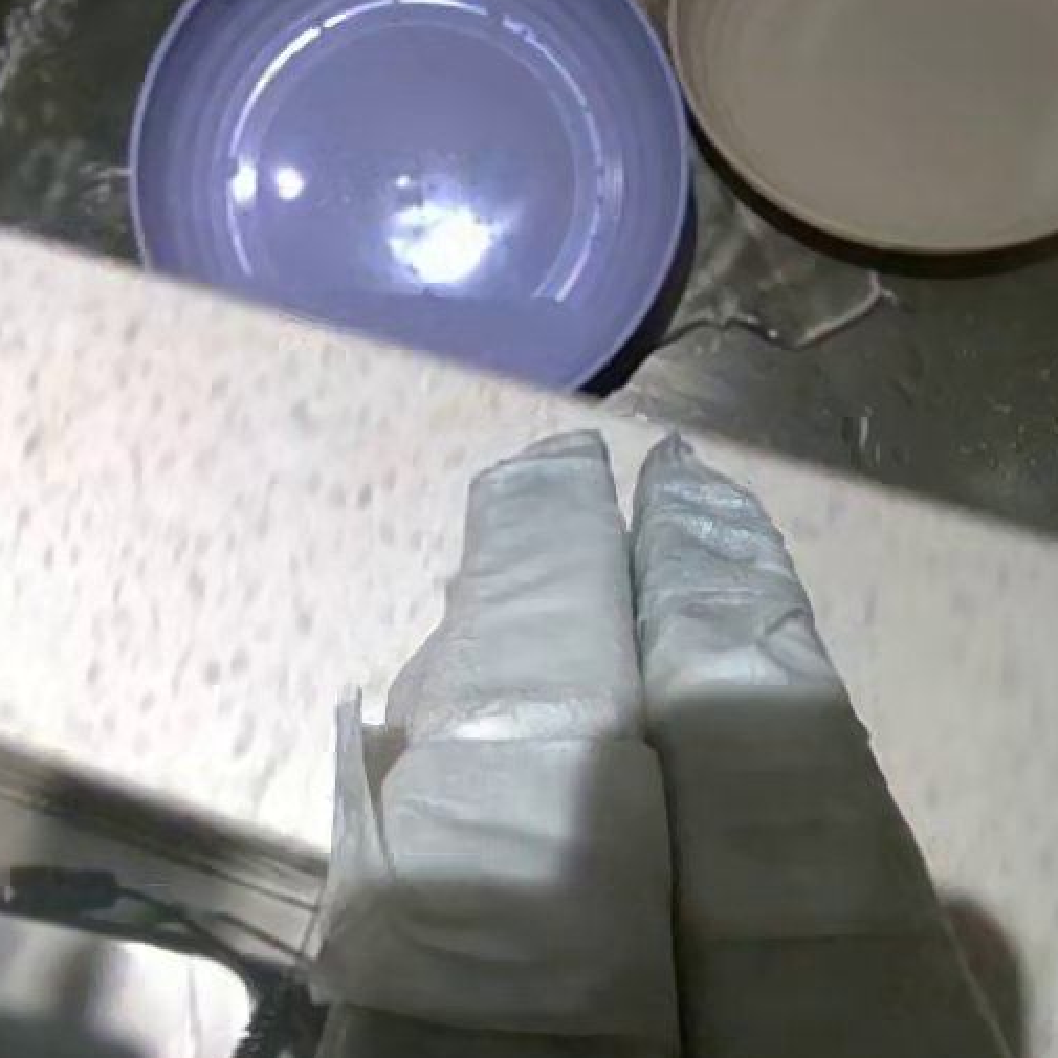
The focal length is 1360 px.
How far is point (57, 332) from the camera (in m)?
0.274
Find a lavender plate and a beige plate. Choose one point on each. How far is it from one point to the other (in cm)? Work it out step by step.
Lavender plate: at (409, 114), depth ≈ 48.9 cm
Beige plate: at (931, 19), depth ≈ 53.5 cm
Gap across the image ≈ 21.1 cm
Depth gap = 53.5 − 48.9 = 4.6 cm
Straight-line distance = √(gap across the image² + depth gap²) = √(21.1² + 4.6²) = 21.6 cm
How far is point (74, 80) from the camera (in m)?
0.555
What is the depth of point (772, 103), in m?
0.524
